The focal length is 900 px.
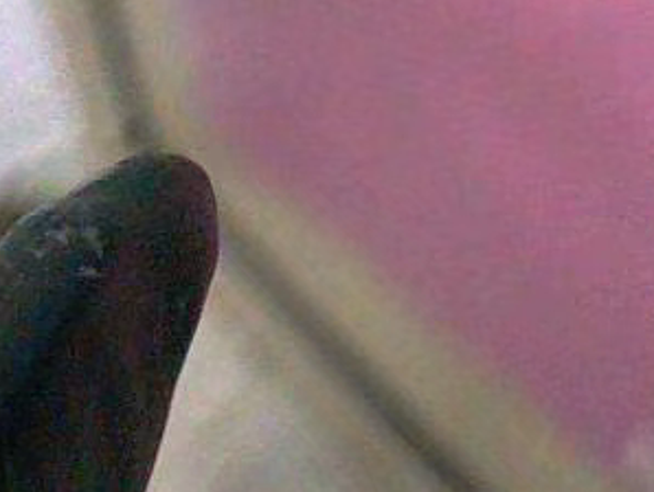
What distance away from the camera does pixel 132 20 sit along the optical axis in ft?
3.077

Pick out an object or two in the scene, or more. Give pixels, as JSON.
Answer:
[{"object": "pink panel", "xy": [457, 80]}]

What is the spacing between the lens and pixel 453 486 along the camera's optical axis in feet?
2.699

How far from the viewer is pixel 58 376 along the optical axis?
6.9 centimetres

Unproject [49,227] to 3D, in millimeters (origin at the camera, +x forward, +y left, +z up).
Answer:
(78, 23, 2)

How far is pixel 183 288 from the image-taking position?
92 millimetres

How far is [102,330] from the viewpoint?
2.90 inches

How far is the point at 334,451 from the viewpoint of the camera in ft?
2.996

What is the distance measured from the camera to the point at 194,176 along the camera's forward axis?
0.321ft

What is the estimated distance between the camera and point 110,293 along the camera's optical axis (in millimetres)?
74

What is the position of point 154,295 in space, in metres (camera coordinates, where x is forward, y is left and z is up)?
(0.084, 0.015, -0.004)
